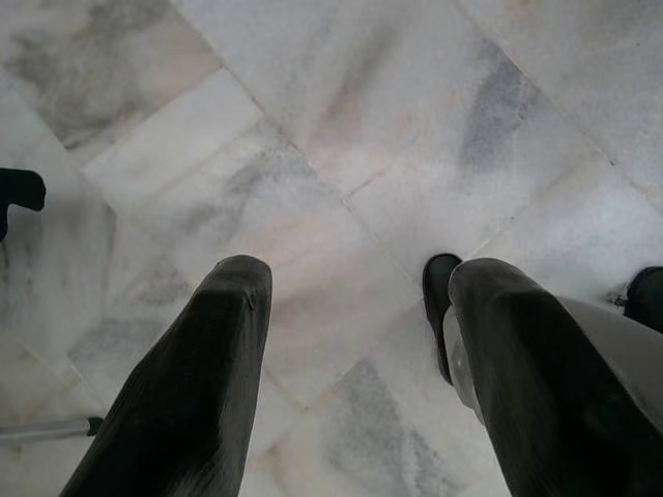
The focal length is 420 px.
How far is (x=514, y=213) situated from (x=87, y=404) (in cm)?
77.2

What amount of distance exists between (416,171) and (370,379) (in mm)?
322

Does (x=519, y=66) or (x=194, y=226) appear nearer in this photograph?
(x=519, y=66)

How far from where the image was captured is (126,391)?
0.198 feet

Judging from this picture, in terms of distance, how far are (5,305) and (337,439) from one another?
0.639 meters

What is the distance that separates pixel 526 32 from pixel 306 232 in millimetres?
433

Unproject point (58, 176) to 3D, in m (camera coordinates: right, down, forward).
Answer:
(-0.488, -0.126, 0.733)

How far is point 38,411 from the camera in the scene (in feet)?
2.461

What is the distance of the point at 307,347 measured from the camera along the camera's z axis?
65.8 cm

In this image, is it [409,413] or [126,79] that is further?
[126,79]

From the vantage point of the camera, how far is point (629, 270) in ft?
1.931

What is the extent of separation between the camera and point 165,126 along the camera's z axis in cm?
69.5

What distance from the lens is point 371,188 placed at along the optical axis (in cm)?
64.0

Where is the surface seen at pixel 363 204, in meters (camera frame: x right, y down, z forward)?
(0.039, -0.067, 0.642)

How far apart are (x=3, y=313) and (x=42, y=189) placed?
29.3cm

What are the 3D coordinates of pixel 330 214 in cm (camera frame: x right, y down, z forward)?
(-0.9, -5.2, 65.0)

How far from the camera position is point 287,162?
0.660 m

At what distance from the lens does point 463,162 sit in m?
0.619

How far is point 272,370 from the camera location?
66.8 centimetres

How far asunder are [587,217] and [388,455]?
45.4 cm
